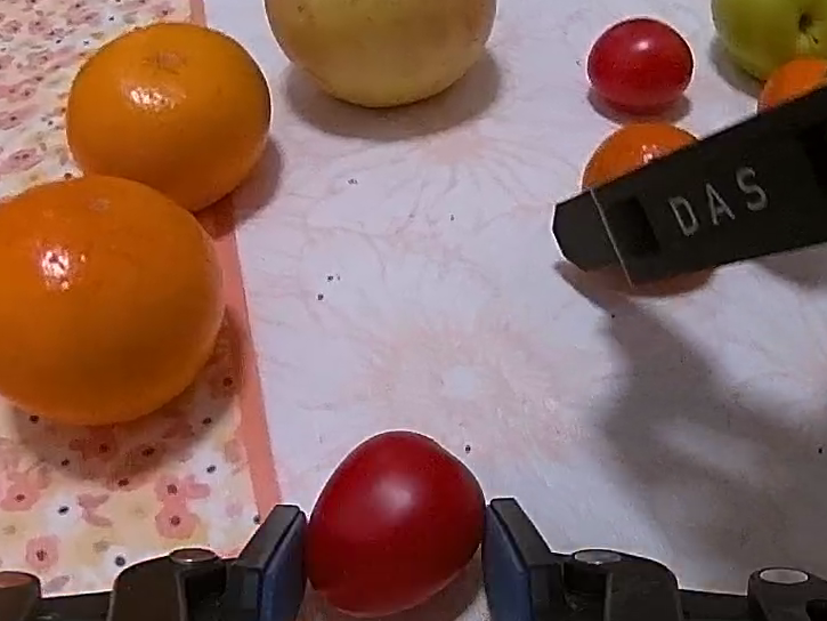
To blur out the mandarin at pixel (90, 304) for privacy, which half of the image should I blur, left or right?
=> left
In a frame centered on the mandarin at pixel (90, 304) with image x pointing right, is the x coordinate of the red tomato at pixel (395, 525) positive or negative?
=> positive
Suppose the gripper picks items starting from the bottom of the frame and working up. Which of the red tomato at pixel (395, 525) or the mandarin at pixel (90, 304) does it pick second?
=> the mandarin
